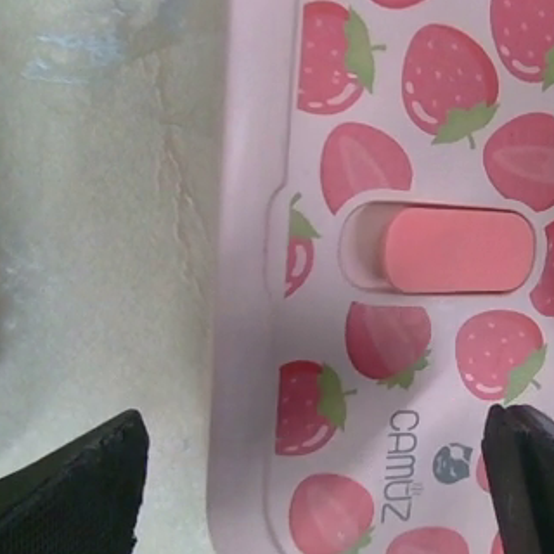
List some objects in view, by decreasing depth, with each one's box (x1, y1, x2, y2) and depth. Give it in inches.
- red glazed food piece: [455, 310, 547, 405]; 6.9 in
- red glazed food piece: [345, 303, 431, 390]; 6.6 in
- red glazed food piece: [275, 362, 351, 457]; 6.5 in
- red glazed food piece: [403, 24, 499, 147]; 6.3 in
- red glazed food piece: [320, 123, 414, 215]; 6.2 in
- red glazed food piece: [298, 0, 384, 114]; 6.0 in

